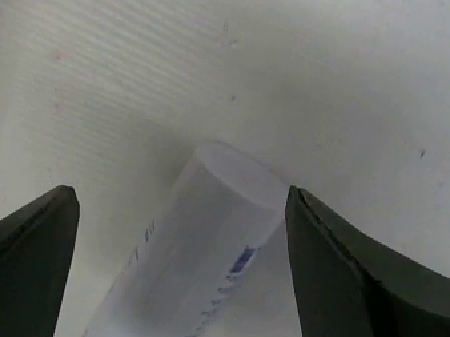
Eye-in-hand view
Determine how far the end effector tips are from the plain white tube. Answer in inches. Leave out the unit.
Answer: 2.5
